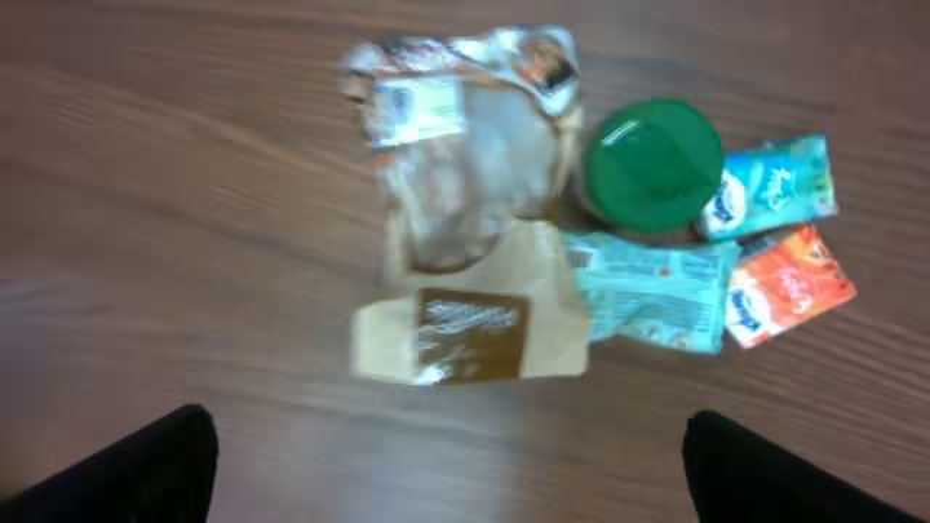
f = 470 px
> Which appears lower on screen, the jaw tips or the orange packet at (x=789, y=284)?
the jaw tips
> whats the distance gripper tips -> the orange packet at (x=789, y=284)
27.6 cm
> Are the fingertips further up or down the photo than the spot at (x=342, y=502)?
up
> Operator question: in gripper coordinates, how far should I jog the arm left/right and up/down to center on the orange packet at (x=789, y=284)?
right: 19.8 cm, then down: 6.0 cm
